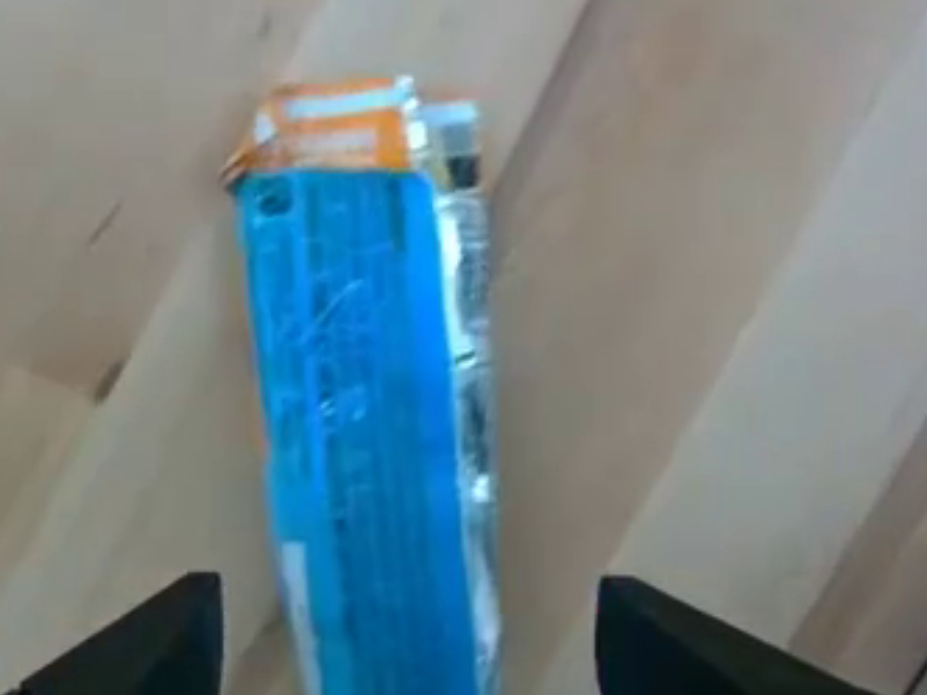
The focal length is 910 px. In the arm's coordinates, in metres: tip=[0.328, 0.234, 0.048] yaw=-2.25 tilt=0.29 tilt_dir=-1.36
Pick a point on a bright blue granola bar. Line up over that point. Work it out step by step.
Bright blue granola bar: at (378, 548)
Where the gripper would land: (383, 580)
Offset right in the image ~ -0.001 m
Offset up in the image ~ 0.004 m
Image right, in the arm's axes = (cos(yaw), sin(yaw)) = (cos(-2.25), sin(-2.25)) = (-0.628, -0.778)
Image up, in the arm's axes = (-sin(yaw), cos(yaw)) = (0.778, -0.628)
Move = offset right * image right + offset up * image up = -0.001 * (-0.628, -0.778) + 0.004 * (0.778, -0.628) = (0.004, -0.002) m
Target = tip + move = (0.328, 0.234) + (0.004, -0.002) = (0.332, 0.232) m
Distance to move = sqrt(0.004**2 + (-0.002)**2) = 0.004 m
Lined up already (within 0.02 m)? 0.004 < 0.02, so yes
